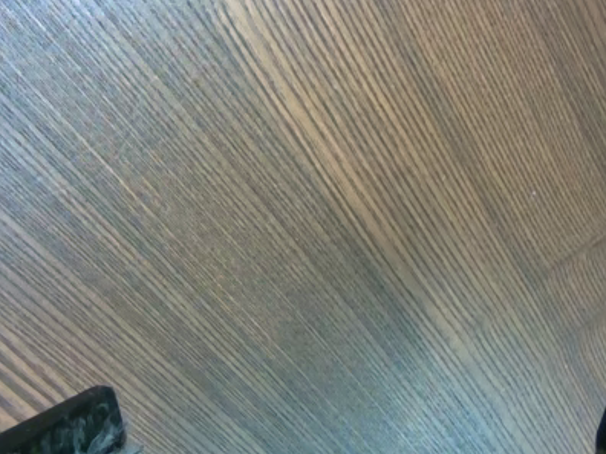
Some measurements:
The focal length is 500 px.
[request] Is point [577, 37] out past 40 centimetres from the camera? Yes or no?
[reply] no
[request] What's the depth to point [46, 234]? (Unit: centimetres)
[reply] Approximately 17.9 centimetres.
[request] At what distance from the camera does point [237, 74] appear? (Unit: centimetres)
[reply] 17.4 centimetres or so.
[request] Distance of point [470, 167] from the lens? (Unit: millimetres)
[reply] About 191 millimetres.
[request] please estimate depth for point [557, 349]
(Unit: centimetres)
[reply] The camera is 21.7 centimetres from point [557, 349].
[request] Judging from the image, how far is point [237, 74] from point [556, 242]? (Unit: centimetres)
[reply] roughly 14.7 centimetres
